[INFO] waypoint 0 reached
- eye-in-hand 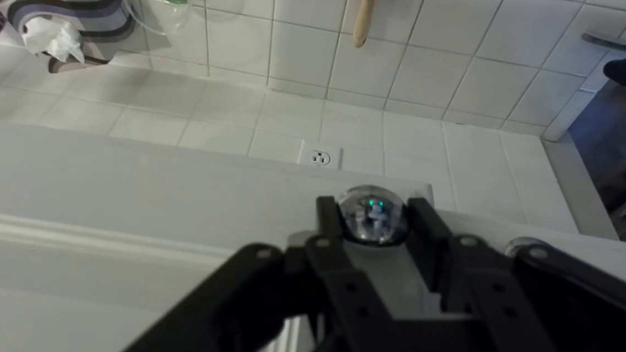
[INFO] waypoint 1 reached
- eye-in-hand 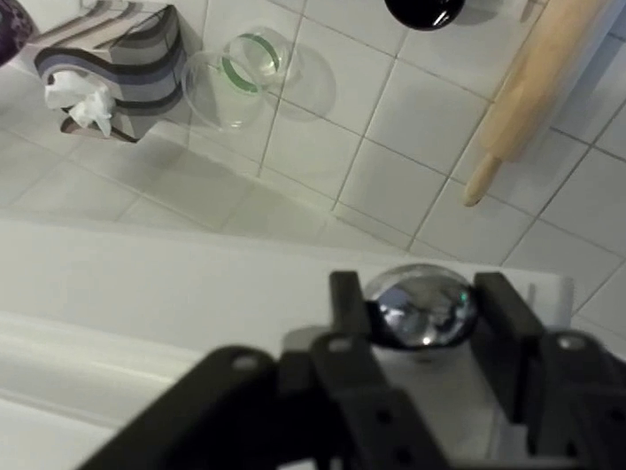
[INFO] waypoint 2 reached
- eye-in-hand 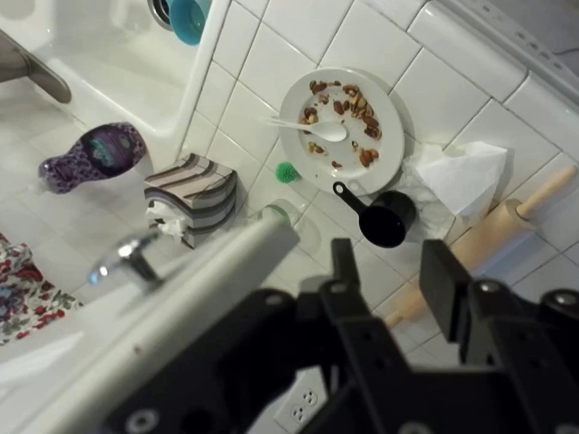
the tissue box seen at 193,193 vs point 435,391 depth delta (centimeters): 70.0
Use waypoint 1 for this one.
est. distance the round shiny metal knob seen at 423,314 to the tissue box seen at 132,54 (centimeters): 62.9
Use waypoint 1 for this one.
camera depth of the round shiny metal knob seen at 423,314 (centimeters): 16.6
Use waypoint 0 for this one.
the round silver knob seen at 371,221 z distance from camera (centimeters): 16.8
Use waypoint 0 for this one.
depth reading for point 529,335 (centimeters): 8.1
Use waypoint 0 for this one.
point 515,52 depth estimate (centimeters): 67.1
